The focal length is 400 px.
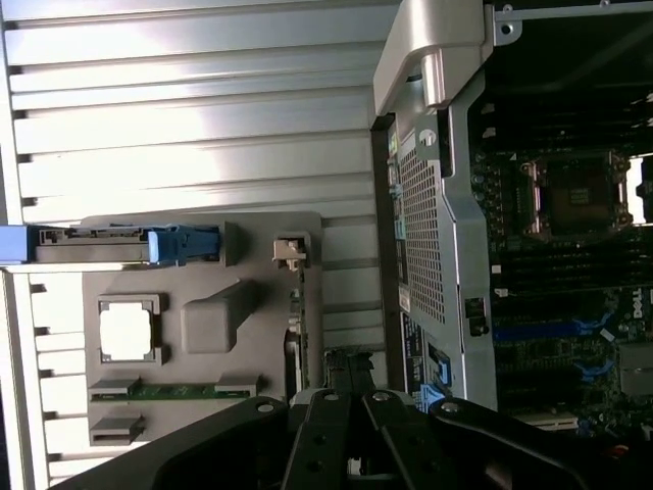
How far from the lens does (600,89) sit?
13.66 inches

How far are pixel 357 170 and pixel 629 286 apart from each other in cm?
24.6

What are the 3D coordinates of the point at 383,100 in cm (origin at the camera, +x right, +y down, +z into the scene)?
(4.1, -10.6, 28.5)

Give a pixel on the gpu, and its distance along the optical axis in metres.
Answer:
[296, 332], 0.291 metres

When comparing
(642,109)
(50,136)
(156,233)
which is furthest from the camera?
(50,136)

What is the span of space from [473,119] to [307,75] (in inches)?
6.04

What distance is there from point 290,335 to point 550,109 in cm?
29.5

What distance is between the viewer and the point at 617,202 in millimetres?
351

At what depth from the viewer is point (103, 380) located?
0.359 m

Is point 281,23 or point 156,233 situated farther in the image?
point 281,23

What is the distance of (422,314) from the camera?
11.04 inches

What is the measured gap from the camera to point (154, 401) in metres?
0.338

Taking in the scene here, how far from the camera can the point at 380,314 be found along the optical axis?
0.372 m

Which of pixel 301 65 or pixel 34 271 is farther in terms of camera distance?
pixel 301 65

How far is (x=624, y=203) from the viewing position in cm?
34.8

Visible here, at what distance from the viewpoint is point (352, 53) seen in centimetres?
36.4

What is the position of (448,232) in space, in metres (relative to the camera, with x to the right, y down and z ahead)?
(0.065, -0.009, 0.211)

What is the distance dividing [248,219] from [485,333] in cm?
23.5
